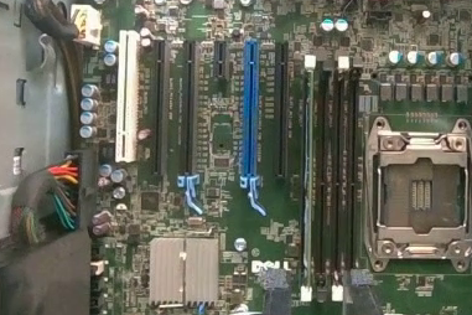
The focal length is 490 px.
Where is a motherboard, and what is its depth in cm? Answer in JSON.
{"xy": [302, 135], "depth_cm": 33.3}
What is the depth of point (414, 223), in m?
0.33
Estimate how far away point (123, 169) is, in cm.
33.1
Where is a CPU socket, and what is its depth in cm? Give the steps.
Location: (421, 212)
Edge pixels: (421, 133), (421, 258)
Size in pixels = 258 - 133 = 125 px
Actual size ≈ 8.4 cm
Depth = focal length * actual size / size in pixels = 490 * 8.4 / 125 = 32.9 cm
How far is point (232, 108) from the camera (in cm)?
33.4
